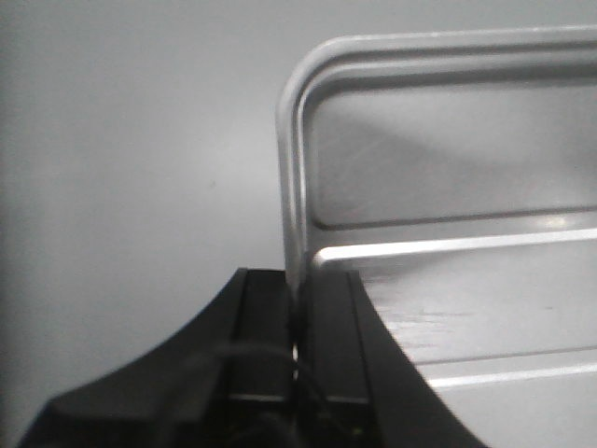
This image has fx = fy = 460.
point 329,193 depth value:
6 in.
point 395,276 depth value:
6 in.
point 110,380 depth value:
3 in.
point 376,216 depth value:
6 in.
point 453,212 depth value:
6 in.
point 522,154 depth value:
6 in.
